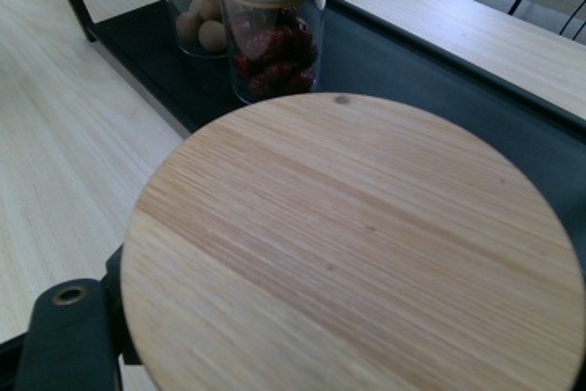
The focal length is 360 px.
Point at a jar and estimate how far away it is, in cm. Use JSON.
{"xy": [274, 28], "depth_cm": 20.5}
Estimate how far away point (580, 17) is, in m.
1.29
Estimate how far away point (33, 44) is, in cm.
31.6
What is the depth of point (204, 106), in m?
0.25
